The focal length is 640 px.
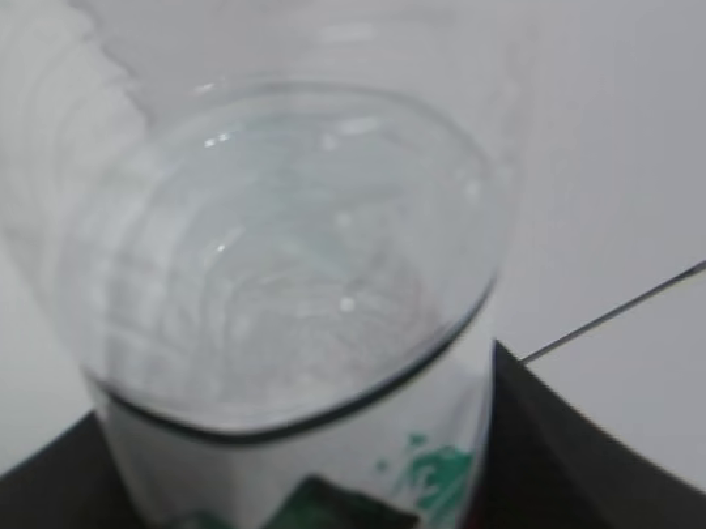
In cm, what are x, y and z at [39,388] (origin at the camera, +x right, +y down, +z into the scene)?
(-13.5, 5.3, 27.6)

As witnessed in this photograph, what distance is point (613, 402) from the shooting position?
0.405 metres

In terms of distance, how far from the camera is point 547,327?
1.314 ft

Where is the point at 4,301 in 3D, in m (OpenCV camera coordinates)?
(-0.155, 0.016, 0.283)

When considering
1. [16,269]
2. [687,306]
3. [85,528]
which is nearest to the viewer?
[85,528]

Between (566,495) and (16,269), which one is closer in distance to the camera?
(566,495)

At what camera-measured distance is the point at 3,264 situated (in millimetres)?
292

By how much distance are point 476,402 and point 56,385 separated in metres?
0.238

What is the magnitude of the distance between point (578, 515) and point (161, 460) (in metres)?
0.057

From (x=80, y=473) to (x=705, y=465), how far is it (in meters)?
0.426

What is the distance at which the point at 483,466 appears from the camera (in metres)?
0.102

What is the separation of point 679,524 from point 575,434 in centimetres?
2.0

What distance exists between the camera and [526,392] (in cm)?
9.4

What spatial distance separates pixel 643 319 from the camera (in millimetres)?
400

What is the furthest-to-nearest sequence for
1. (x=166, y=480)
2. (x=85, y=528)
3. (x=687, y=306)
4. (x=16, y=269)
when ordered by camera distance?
(x=687, y=306), (x=16, y=269), (x=166, y=480), (x=85, y=528)

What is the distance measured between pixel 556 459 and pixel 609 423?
362 millimetres

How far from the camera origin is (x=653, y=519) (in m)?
0.066

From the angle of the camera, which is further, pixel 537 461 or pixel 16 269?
pixel 16 269

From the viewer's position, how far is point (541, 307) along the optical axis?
39.8 centimetres

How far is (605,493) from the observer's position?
0.071 m

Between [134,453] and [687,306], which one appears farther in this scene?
[687,306]

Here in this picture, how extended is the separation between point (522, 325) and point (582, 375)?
0.048m

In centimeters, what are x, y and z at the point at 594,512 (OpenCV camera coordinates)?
(2.4, 2.5, 6.7)
